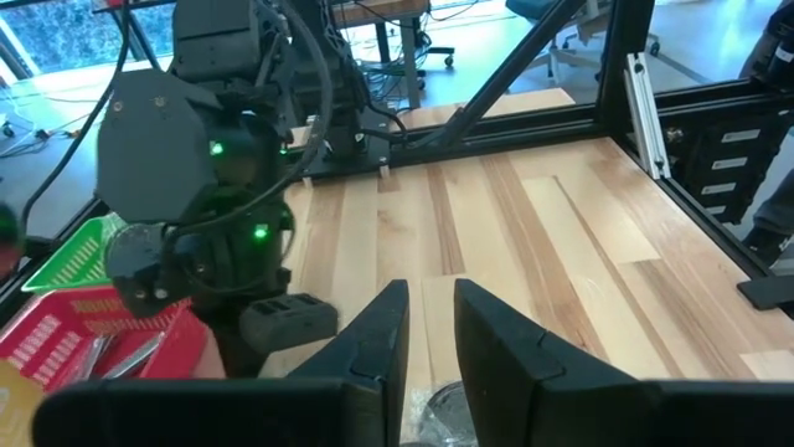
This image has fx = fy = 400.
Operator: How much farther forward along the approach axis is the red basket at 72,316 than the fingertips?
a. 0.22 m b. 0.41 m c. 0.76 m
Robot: a. 0.22 m
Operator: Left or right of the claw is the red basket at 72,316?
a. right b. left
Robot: b. left
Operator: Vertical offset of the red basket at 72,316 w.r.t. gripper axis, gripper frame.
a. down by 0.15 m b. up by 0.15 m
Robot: a. down by 0.15 m
